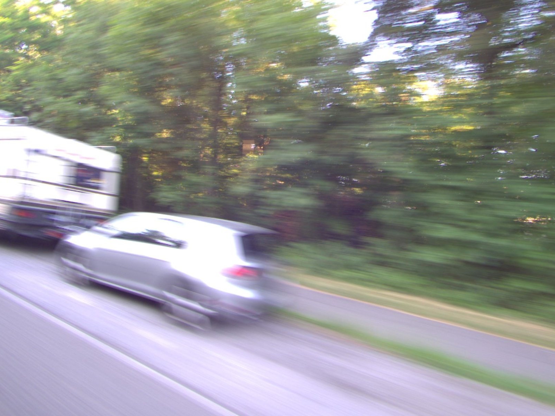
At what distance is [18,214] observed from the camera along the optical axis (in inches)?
292

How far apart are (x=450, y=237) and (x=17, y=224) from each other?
9466 millimetres

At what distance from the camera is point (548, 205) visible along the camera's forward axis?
642 cm

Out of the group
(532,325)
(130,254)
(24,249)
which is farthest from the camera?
(24,249)

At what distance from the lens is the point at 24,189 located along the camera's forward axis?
7.49 meters

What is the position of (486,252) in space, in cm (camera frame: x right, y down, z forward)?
(446, 93, 719)

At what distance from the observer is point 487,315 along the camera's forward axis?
694 centimetres

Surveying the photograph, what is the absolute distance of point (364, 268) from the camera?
920 centimetres

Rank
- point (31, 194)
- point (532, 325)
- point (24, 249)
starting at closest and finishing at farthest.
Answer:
point (532, 325)
point (31, 194)
point (24, 249)

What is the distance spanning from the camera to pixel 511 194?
276 inches

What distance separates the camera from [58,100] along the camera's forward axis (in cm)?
1601

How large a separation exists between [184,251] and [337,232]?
6530 millimetres

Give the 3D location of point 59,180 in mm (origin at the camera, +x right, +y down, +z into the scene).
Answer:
(-5093, -617, 8106)

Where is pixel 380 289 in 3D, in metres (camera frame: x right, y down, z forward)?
(2.51, 1.91, 8.25)

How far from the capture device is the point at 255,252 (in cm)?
499

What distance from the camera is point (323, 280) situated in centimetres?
851

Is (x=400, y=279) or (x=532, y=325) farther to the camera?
(x=400, y=279)

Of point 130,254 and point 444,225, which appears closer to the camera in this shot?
point 130,254

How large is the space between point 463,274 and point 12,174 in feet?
33.9

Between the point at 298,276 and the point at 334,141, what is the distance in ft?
11.1

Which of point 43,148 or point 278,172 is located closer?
point 43,148

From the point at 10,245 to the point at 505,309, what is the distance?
471 inches

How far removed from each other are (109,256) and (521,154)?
925 cm
